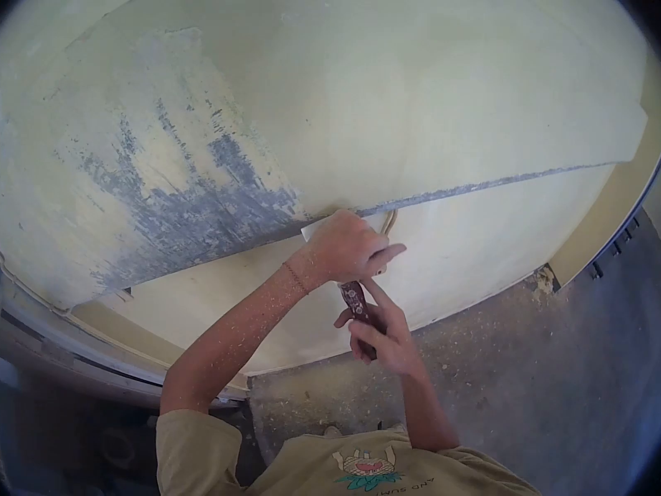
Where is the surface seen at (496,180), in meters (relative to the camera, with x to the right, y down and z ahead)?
(0.298, -0.121, 0.375)

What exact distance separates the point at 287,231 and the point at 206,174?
136 mm

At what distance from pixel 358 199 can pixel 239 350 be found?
23.9 centimetres

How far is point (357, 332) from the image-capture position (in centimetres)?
30.3

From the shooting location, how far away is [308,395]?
1.293m

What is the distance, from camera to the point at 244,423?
4.096 feet

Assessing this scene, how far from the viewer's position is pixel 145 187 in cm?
21.0

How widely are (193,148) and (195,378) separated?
0.828 feet

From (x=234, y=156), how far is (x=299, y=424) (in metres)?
1.475

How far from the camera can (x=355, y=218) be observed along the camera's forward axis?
291mm

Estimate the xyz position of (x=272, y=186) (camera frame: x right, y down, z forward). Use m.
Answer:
(-0.063, -0.068, 0.270)

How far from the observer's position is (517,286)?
155.2 centimetres

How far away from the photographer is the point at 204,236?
29.6 centimetres

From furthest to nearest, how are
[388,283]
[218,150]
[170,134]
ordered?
[388,283] > [218,150] > [170,134]

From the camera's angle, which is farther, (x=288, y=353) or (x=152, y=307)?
(x=288, y=353)

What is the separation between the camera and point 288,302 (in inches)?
11.29

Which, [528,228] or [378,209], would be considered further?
[528,228]

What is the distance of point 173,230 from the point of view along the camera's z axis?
0.271m

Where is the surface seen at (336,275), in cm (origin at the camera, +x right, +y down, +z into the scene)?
(0.7, 3.1, 29.6)

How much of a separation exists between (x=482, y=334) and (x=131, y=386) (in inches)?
72.98

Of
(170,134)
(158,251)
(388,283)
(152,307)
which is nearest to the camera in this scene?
(170,134)

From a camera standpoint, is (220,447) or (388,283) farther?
(388,283)

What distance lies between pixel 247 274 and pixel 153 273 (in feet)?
0.704
